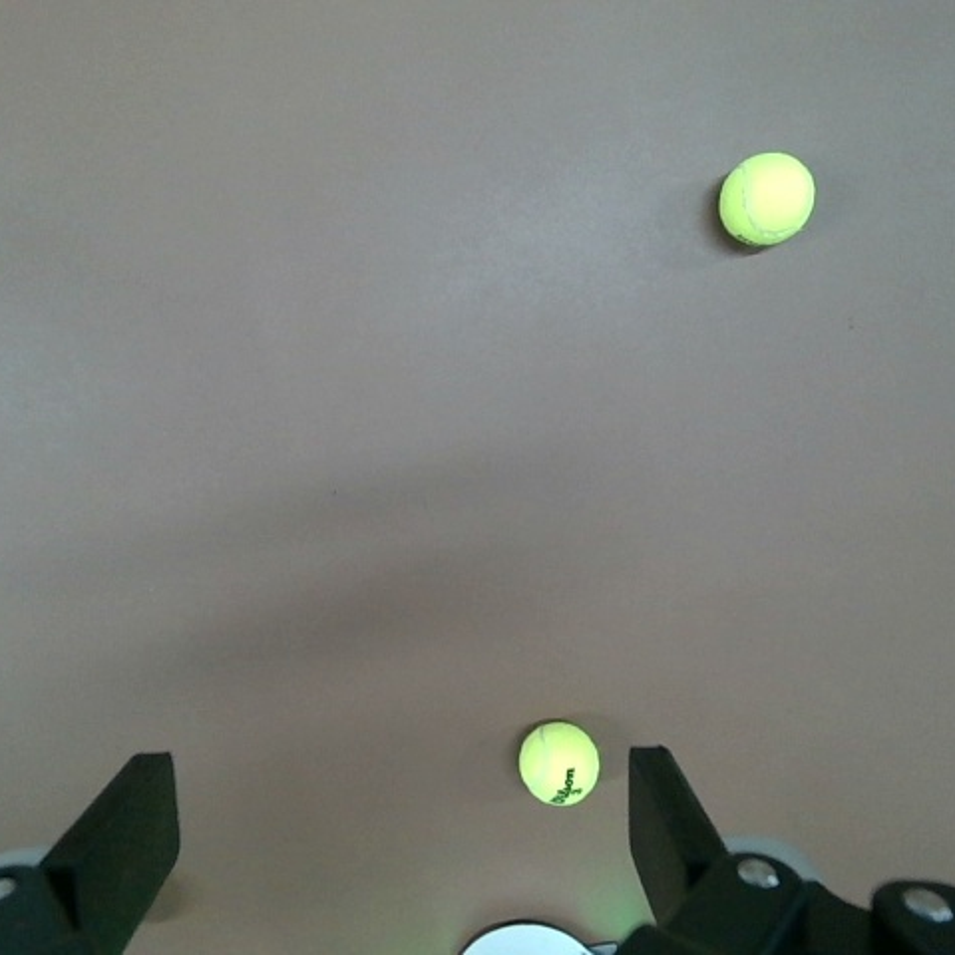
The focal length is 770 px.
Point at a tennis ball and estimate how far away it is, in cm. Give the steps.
Location: (558, 755)
Edge pixels: (559, 723), (559, 804)
Span in pixels = 804 - 723 = 81 px
Real span ≈ 6.6 cm
Distance = focal length · real span / span in pixels = 770 · 6.6 / 81 = 62.7 cm
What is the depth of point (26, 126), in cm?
61.5
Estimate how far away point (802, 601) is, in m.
0.657
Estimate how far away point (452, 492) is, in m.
0.653
